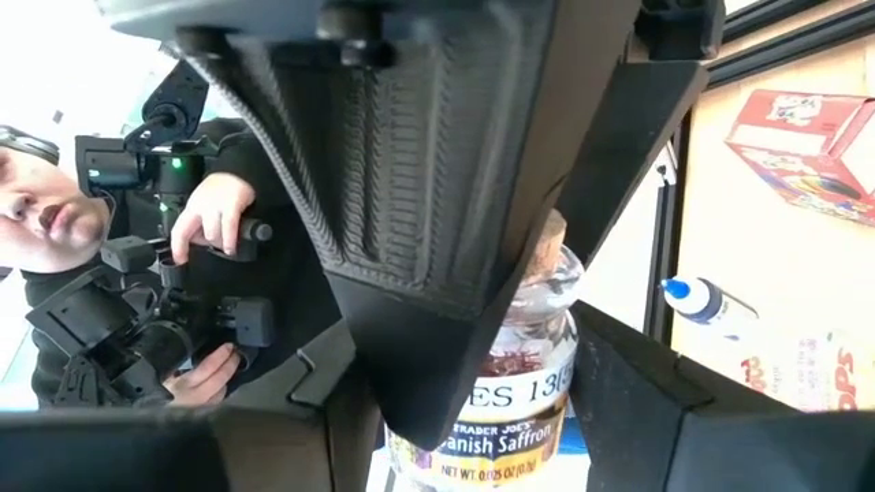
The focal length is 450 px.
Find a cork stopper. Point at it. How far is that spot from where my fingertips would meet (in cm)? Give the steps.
Where the fingertips would meet: at (478, 318), depth ~ 10.9 cm
Cork stopper: at (551, 246), depth ~ 7.8 cm
Ahead = object depth - fingertip depth = 7.8 - 10.9 = -3.1 cm
Right of the fingertips ~ 1.0 cm
Down from the fingertips ~ -1.8 cm
Total distance = sqrt(ahead**2 + right**2 + down**2) = sqrt((-3.1)**2 + 1.0**2 + (-1.8)**2) = 3.7 cm
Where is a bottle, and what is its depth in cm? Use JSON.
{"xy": [496, 451], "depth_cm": 8.3}
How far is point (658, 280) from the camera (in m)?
0.461
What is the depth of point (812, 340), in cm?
34.0
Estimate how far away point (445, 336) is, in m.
0.065
